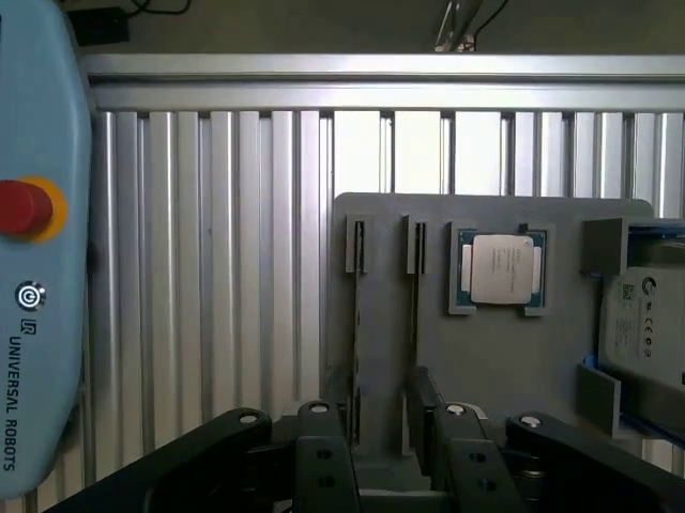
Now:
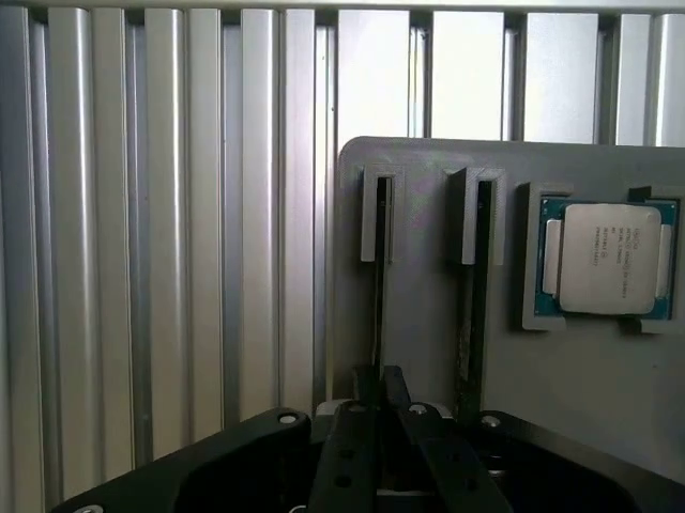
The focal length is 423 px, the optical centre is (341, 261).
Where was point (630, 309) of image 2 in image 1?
[516, 300]
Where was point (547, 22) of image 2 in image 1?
[468, 117]
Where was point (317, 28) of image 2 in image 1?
[320, 120]
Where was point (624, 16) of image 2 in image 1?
[517, 113]
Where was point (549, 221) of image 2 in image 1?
[464, 246]
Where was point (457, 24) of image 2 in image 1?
[410, 118]
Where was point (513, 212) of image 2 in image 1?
[444, 239]
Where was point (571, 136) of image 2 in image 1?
[484, 189]
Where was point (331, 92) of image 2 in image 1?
[329, 162]
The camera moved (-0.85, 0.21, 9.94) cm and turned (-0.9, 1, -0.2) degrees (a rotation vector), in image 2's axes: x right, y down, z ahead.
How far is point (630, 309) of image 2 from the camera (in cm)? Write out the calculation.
In image 1: (516, 300)
Lens distortion: small
Corrected for the turn = (516, 300) rotated by (0.9, -1, 0.2) degrees = (507, 294)
Parallax in x = 507 - 630 = -123 px
Pixels from centre = 507 - 341 = 166 px
Depth = (focal length * move right - pixels from centre * move ahead) / parallax = (423 * (-0.85) - 166 * 9.94) / (-123) = (-359.55 - 1650.04) / (-123) = -2009.59 / (-123) = 16.3 cm
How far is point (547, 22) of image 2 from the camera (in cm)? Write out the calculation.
In image 1: (468, 117)
Lens distortion: small
Corrected for the turn = (468, 117) rotated by (0.9, -1, 0.2) degrees = (461, 111)
Parallax in y = 111 - 22 = 89 px
Pixels from centre = 111 - 261 = -150 px
Depth = (focal length * move down - pixels from centre * move ahead) / parallax = (423 * 0.21 - (-150) * 9.94) / 89 = (88.83 - (-1491)) / 89 = 1579.83 / 89 = 17.8 cm
